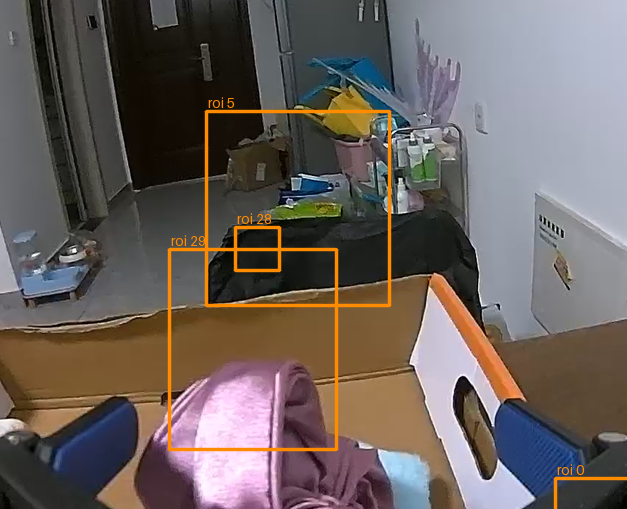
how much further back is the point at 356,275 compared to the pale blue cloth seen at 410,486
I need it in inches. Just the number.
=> 31.2
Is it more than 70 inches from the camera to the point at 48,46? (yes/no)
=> yes
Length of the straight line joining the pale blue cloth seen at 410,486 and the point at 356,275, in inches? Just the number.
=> 31.3
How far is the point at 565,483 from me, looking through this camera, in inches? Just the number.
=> 2.8
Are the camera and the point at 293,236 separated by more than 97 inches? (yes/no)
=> no
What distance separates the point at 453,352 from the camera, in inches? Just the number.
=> 11.4
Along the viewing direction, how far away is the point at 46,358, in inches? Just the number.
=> 13.7
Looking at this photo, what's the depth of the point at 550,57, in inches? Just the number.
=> 42.1
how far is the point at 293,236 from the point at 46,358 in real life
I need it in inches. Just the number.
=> 28.2
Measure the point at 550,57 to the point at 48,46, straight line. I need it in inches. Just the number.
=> 125.9
